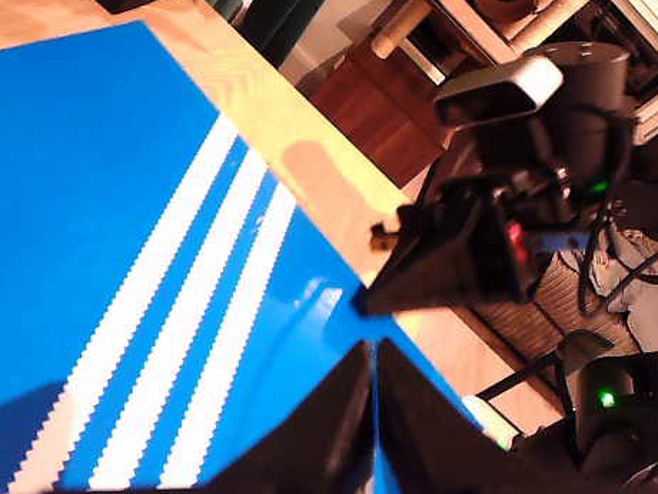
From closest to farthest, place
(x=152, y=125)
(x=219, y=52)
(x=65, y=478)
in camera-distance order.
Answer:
(x=65, y=478), (x=152, y=125), (x=219, y=52)

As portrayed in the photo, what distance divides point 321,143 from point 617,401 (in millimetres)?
371

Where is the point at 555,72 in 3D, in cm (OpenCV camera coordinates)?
(13.2, -10.2, 36.9)

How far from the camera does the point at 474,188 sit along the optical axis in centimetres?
36.2

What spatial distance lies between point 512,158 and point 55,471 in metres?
0.29

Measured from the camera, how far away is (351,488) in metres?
0.10

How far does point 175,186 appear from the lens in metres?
0.33

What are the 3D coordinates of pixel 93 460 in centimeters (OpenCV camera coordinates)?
(-8.2, 7.4, 23.4)

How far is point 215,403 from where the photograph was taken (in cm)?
27.8

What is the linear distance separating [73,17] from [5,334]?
15.00 inches

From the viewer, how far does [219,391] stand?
28.2cm

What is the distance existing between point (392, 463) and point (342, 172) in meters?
0.58

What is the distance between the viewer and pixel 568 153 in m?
0.39

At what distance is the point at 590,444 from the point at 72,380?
39.4cm

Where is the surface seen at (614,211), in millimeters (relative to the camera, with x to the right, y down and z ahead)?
(176, -22, 392)

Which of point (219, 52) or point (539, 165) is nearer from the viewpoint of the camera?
point (539, 165)

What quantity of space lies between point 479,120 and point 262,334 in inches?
7.30

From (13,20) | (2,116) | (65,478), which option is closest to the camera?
(65,478)

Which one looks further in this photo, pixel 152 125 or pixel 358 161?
pixel 358 161

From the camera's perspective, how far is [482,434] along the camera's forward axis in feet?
0.30

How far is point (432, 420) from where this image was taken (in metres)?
0.10

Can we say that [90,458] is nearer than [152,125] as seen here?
Yes

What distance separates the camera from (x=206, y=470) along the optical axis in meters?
0.26
